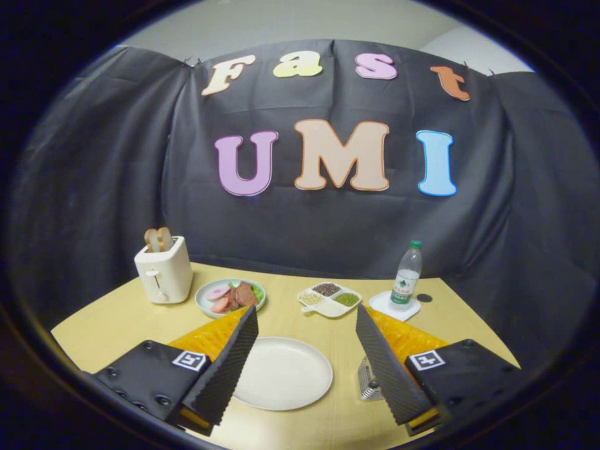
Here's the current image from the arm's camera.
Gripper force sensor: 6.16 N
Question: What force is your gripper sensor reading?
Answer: My gripper force sensor reads 6.16 N.

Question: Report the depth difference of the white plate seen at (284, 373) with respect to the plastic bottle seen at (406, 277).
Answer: -195 mm

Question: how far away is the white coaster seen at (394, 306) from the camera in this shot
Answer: 490 mm

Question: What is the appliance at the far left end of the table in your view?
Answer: A white toaster

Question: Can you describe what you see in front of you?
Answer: A light wooden table holds a toaster with bread, a plate of food, a divided dish, an empty plate and a bottle, with colorful letters on a black curtain behind and two gripper fingers in front.

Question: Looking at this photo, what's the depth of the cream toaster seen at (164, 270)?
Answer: 421 mm

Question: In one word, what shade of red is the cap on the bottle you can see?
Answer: Green

